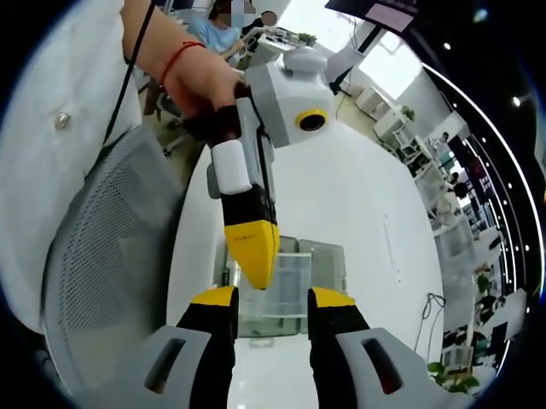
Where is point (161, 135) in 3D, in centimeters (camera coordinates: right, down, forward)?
(-88.5, -58.3, 114.4)

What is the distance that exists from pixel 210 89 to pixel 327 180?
420mm

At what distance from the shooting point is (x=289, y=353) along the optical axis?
0.24m

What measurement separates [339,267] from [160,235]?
33.5cm

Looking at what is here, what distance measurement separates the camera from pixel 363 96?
3609 millimetres

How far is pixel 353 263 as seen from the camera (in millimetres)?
387

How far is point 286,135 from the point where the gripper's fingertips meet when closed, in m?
0.13

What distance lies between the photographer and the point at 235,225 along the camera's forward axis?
10.8 centimetres

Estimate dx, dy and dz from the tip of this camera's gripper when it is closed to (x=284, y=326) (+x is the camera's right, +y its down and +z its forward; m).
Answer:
(0.013, 0.128, 0.120)

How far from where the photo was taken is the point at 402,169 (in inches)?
35.40

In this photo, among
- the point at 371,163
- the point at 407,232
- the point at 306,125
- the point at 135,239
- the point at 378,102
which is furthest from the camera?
the point at 378,102

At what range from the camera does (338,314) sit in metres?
0.07

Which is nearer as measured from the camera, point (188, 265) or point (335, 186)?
point (188, 265)

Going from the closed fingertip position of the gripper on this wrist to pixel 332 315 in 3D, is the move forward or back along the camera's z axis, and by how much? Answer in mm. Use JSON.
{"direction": "back", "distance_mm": 55}

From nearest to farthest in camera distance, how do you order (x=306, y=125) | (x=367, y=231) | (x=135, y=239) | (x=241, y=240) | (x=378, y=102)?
(x=241, y=240), (x=306, y=125), (x=135, y=239), (x=367, y=231), (x=378, y=102)

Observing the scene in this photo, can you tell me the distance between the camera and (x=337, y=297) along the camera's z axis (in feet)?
0.29

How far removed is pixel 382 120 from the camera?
3051 mm

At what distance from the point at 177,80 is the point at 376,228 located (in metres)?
0.58

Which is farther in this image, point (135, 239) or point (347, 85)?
point (347, 85)

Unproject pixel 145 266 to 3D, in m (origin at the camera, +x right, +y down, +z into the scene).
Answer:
(-0.192, 0.086, 0.211)

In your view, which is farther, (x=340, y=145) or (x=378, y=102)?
(x=378, y=102)

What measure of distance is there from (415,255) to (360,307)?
42.3cm

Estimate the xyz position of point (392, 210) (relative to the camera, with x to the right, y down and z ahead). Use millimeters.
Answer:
(462, 5, 591)

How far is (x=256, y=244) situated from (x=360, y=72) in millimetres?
5374

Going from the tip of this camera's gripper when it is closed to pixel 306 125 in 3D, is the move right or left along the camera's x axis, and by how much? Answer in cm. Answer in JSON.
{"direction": "right", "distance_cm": 2.4}

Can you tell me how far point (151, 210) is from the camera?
0.23 metres

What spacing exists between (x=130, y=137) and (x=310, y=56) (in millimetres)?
204
